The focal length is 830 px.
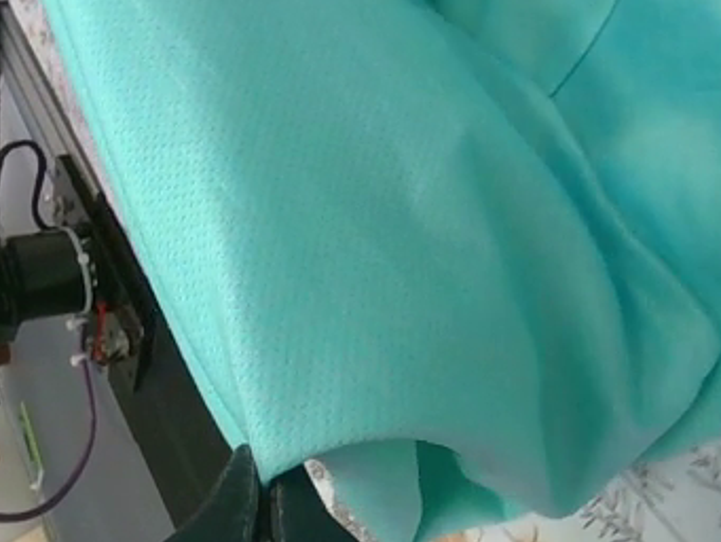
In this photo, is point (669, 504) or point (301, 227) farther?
point (669, 504)

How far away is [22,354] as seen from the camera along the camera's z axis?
2.961ft

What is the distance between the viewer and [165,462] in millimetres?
543

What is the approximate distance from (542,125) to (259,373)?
0.115 metres

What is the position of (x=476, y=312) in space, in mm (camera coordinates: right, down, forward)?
(20, 7, 146)

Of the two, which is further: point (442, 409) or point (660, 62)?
point (660, 62)

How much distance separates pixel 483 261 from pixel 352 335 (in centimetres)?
3.4

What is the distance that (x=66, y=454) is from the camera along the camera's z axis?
79.6 cm

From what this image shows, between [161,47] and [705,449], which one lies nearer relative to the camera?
[161,47]

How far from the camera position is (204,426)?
479 millimetres

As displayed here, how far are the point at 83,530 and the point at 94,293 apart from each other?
1.073 ft

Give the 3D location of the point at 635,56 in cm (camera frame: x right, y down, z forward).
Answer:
(6.3, -4.9, 20.5)

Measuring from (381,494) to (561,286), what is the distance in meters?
0.054

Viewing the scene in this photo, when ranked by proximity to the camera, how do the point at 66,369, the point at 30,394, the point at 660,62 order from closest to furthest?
the point at 660,62, the point at 66,369, the point at 30,394

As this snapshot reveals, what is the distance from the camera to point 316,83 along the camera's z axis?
0.144 metres

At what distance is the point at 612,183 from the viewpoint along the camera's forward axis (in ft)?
0.681

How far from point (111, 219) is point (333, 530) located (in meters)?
0.510

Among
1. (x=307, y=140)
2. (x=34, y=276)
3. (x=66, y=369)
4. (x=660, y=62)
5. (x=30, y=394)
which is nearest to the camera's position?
(x=307, y=140)

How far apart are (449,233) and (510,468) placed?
1.78 inches

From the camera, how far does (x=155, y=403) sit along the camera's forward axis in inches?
21.54

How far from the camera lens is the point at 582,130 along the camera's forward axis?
0.216 meters

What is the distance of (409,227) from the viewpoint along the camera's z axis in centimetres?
14.2

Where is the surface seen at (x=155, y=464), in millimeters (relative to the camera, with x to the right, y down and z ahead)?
(-145, 136, 565)
